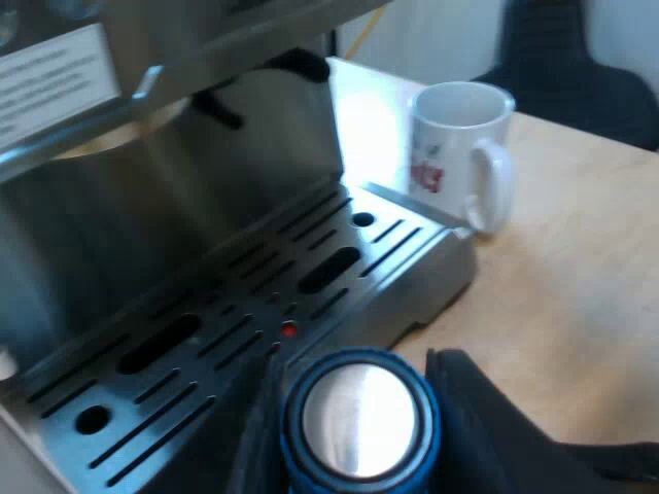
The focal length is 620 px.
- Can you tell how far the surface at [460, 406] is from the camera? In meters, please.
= 0.092
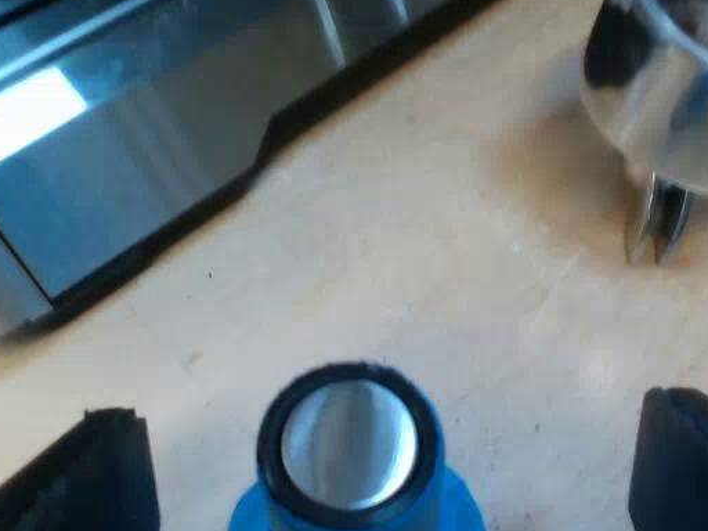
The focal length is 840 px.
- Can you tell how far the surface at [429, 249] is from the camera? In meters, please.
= 0.211
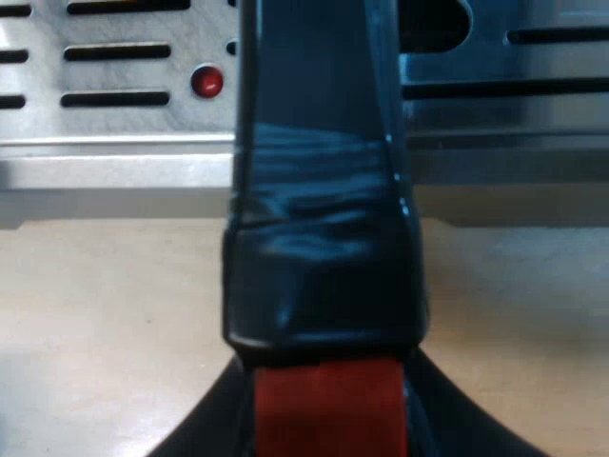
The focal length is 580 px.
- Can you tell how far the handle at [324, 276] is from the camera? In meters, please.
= 0.087
